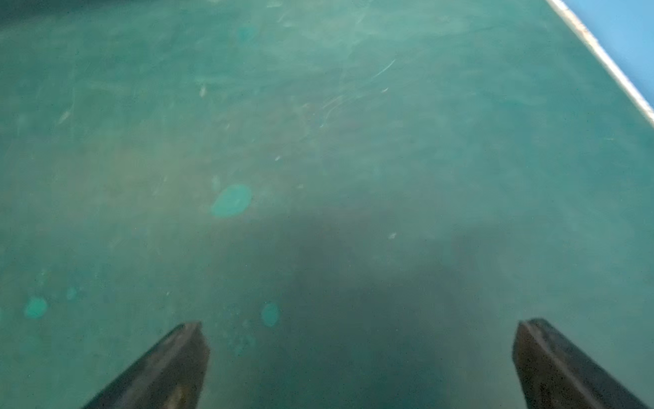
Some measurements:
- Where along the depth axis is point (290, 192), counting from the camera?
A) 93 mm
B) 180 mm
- B
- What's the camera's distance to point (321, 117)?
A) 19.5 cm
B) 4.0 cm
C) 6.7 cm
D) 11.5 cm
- A
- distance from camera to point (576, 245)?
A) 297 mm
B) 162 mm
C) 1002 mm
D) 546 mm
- B
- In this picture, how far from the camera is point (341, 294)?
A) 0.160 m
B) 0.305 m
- A
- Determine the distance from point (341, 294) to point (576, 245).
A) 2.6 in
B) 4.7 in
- B
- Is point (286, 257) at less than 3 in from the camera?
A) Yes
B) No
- B
